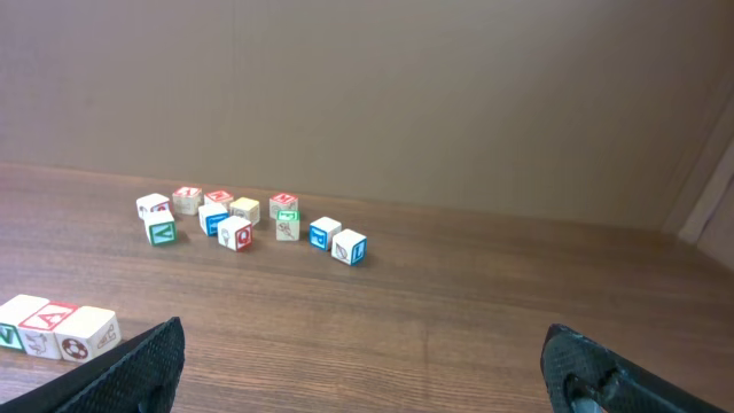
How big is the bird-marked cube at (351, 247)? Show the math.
Real size ≈ 4.1 cm
Edge pixels: (333, 241), (365, 252)
Size in pixels = √((365 - 333)² + (252 - 241)²) = 34 px
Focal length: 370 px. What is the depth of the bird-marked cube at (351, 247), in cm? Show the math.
Depth = focal length · real size / size in pixels = 370 · 4.1 / 34 = 44.6 cm
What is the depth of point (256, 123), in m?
0.590
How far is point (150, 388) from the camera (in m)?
0.081
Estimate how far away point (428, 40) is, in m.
0.528
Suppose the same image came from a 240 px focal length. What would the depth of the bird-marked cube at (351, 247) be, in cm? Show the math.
Depth = focal length · real size / size in pixels = 240 · 4.1 / 34 = 28.9 cm
